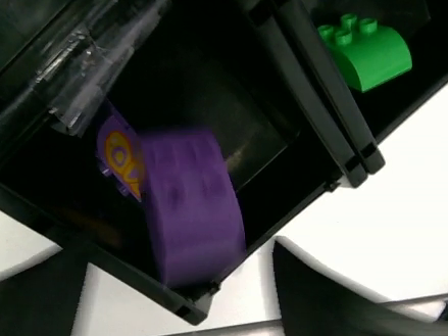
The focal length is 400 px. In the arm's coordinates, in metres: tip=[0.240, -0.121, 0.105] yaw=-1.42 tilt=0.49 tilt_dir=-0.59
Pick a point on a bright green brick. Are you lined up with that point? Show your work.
Bright green brick: pixel (364, 50)
Where the gripper would land: (145, 175)
Gap right in the image: about 0.117 m
Gap up in the image: about 0.052 m
Image right, in the arm's axes = (cos(yaw), sin(yaw)) = (cos(-1.42), sin(-1.42)) = (0.150, -0.989)
Image up, in the arm's axes = (-sin(yaw), cos(yaw)) = (0.989, 0.150)
Move = gap right * image right + gap up * image up = 0.117 * (0.150, -0.989) + 0.052 * (0.989, 0.150) = (0.069, -0.108) m
Target = tip + move = (0.240, -0.121) + (0.069, -0.108) = (0.309, -0.229) m
Length of the move = sqrt(0.069^2 + (-0.108)^2) = 0.128 m
Lined up (within 0.02 m)? 0.128 >= 0.02, so no
